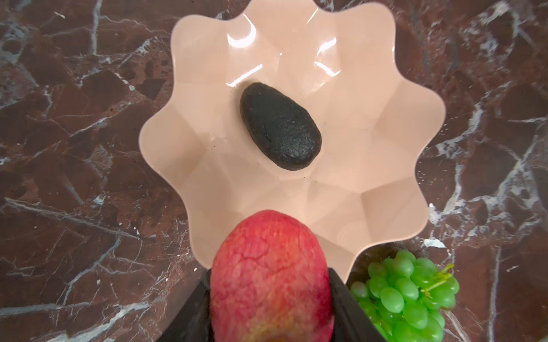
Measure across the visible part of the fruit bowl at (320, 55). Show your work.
True span ≈ 24.2 cm
Edges: (146, 122), (424, 147)
Apparent span = sqrt((424 - 146)^2 + (147 - 122)^2) = 279 px
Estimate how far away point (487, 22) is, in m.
0.26
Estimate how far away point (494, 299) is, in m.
0.23
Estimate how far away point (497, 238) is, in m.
0.24
